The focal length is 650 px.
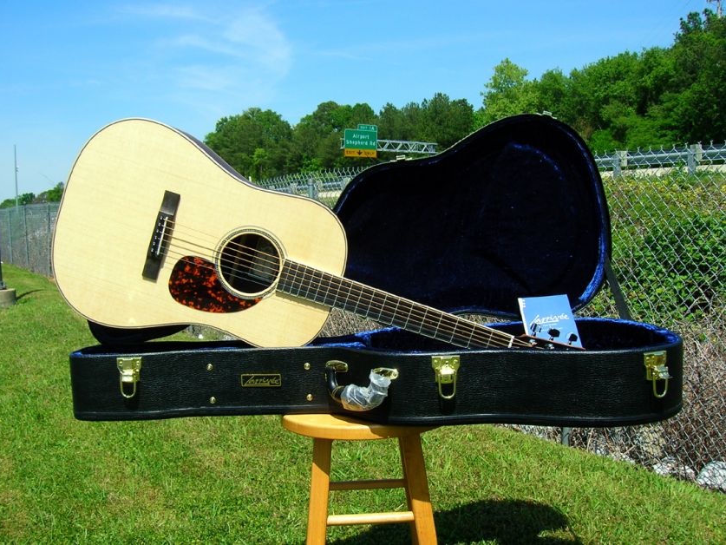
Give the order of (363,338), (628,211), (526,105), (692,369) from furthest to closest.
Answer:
(526,105), (628,211), (692,369), (363,338)

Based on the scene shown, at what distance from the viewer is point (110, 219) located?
5.90 feet

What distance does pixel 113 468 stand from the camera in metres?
3.46

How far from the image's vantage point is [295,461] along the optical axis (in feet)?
11.4

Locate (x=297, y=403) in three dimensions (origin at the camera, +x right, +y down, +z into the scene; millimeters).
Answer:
(-190, 382, 1895)

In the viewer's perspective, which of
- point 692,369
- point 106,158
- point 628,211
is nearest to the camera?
point 106,158

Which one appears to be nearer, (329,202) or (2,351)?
(329,202)

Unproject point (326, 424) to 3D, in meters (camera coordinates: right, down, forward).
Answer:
(-0.10, 0.42, 1.78)

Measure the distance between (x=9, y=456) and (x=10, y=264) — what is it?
16973mm

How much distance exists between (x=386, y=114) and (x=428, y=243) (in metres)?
72.7

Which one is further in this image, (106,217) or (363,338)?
(363,338)

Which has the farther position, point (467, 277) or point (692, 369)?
point (692, 369)

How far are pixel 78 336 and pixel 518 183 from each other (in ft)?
18.5

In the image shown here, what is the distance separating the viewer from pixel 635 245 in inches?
155

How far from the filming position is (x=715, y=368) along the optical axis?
332 centimetres

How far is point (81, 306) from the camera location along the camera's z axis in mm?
1795

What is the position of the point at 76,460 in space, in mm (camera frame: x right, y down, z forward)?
(-1578, 1035, 3571)

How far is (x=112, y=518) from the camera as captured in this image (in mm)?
2919

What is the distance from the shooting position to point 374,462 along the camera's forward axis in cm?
338

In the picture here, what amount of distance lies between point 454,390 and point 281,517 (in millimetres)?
1523

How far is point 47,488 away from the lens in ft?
10.6

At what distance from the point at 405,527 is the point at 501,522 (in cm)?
42

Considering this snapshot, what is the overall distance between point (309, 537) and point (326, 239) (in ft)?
2.90
